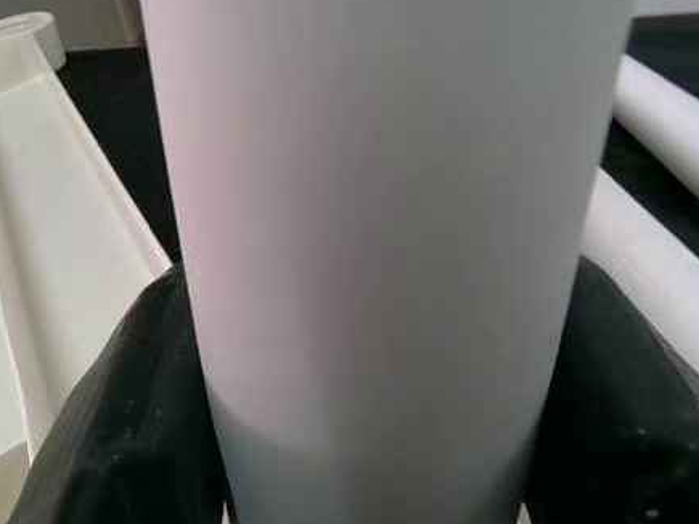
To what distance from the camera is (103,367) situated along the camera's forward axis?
6.5cm

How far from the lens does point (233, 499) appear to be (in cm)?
7.0

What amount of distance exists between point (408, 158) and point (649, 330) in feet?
0.107

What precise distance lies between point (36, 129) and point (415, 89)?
398 millimetres

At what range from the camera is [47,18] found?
1.500ft

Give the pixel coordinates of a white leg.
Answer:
[394, 155]

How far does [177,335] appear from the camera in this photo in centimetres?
6.6

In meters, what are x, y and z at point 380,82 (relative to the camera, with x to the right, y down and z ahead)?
(0.002, -0.014, 0.050)

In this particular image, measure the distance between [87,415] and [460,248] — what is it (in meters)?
0.036

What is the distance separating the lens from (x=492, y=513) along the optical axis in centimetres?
6.8

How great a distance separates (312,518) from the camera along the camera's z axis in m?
0.064

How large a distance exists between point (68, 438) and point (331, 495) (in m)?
0.025

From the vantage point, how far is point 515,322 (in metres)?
0.057

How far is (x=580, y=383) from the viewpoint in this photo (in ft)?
0.205

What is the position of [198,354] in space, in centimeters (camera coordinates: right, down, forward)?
(-1.5, 0.9, 6.6)
